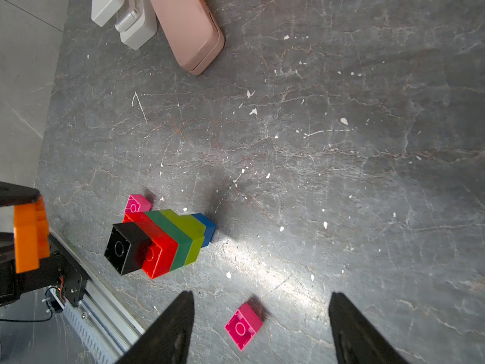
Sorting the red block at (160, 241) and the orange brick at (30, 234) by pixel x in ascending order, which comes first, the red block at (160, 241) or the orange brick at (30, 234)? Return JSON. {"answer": "the orange brick"}
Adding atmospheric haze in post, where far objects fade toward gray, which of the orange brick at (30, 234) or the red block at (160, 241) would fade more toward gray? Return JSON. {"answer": "the red block"}
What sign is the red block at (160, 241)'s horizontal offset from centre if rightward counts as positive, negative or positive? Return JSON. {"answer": "negative"}
